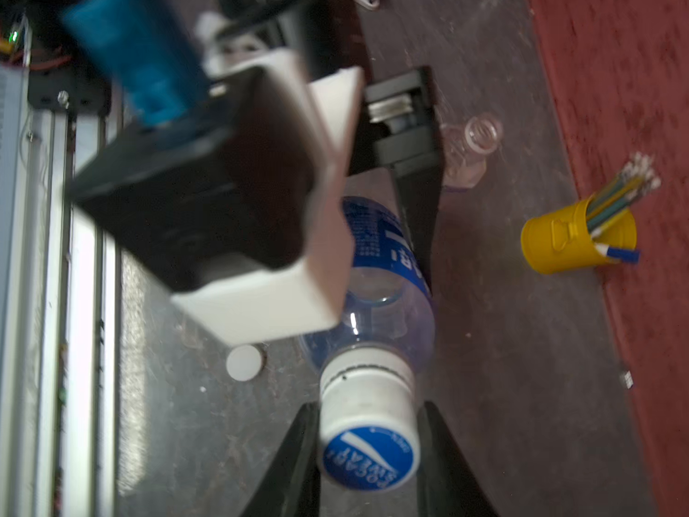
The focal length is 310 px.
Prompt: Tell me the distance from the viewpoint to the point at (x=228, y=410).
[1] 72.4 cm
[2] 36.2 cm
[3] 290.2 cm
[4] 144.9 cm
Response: 2

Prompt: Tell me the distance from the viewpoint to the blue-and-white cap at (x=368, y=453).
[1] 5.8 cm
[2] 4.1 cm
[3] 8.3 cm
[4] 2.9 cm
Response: 3

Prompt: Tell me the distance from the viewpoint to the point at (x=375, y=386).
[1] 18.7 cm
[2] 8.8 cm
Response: 2

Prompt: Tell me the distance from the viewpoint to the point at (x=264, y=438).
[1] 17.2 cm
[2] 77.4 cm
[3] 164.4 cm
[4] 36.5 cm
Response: 4

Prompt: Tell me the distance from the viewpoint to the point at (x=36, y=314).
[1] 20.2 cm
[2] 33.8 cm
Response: 2

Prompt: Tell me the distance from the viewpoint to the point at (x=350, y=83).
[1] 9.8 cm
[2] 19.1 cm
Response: 1

